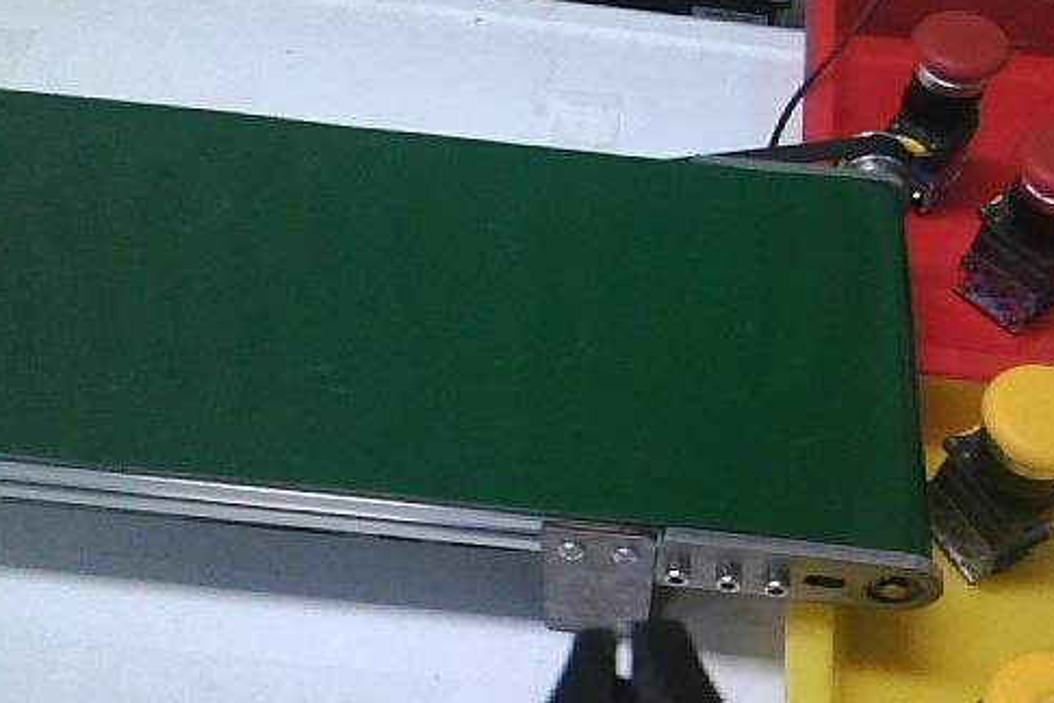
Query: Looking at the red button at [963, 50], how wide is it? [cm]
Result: Looks like 3.5 cm.
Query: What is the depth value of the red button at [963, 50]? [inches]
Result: It's 16.3 in away.
